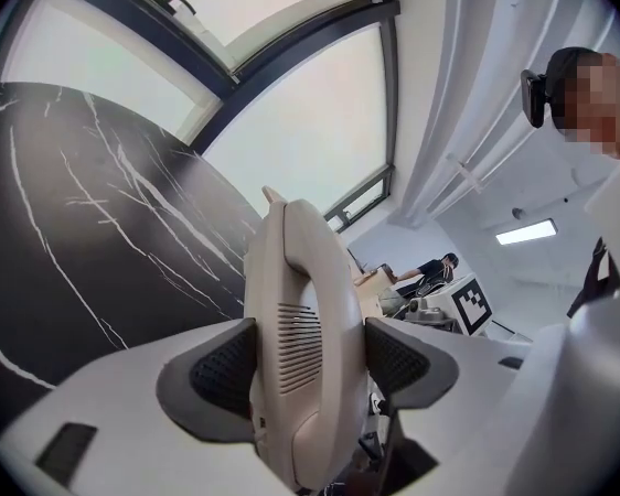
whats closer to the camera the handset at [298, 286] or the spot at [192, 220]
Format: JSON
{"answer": "handset at [298, 286]"}

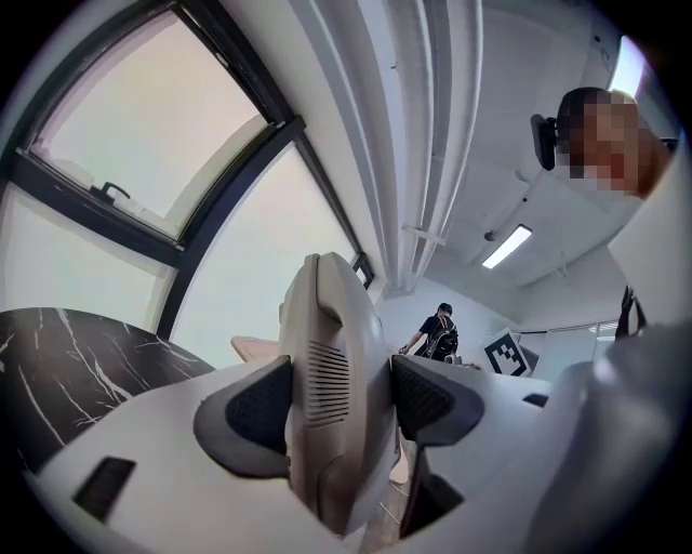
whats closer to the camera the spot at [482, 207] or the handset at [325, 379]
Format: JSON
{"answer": "handset at [325, 379]"}

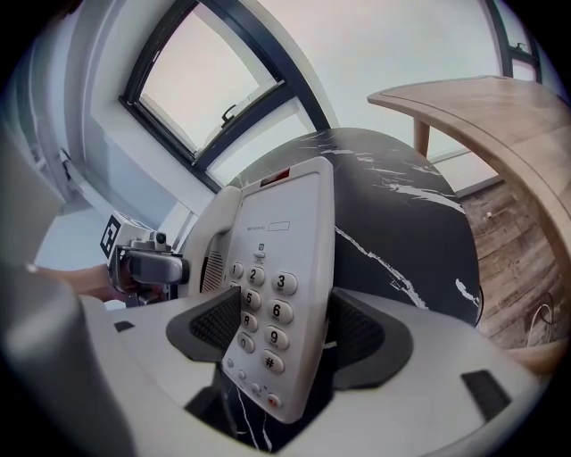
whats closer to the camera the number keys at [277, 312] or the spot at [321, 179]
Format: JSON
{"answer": "number keys at [277, 312]"}

